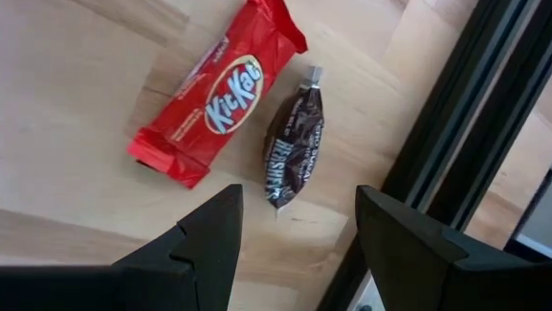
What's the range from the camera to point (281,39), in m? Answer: 0.143 metres
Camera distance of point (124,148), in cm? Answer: 14.2 centimetres
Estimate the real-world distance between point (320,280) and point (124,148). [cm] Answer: 15.3 centimetres
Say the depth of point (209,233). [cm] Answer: 7.2 centimetres
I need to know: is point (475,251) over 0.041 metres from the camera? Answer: yes
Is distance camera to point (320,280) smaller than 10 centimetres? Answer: no
